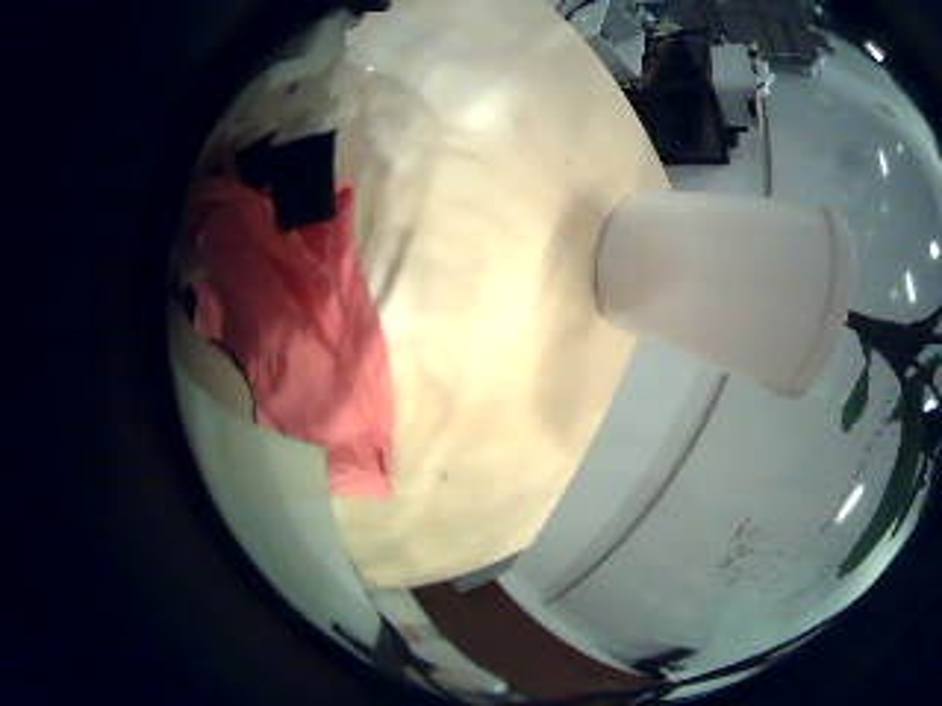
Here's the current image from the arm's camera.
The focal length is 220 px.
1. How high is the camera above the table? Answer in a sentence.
The lens's height over the table is 135 mm.
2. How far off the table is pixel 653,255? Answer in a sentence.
Measured up from the table, pixel 653,255 is at 58 mm.
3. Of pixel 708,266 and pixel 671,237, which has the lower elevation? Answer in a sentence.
Of pixel 708,266 and pixel 671,237, pixel 671,237 is lower.
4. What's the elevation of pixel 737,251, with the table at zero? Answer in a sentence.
Pixel 737,251 is 122 mm above the table.
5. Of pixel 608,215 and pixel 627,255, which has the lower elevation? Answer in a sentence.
Of pixel 608,215 and pixel 627,255, pixel 608,215 is lower.
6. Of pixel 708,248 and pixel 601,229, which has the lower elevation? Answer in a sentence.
Of pixel 708,248 and pixel 601,229, pixel 601,229 is lower.
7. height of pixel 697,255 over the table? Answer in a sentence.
Pixel 697,255 is 94 mm above the table.
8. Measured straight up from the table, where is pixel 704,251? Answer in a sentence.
Measured up from the table, pixel 704,251 is at 98 mm.
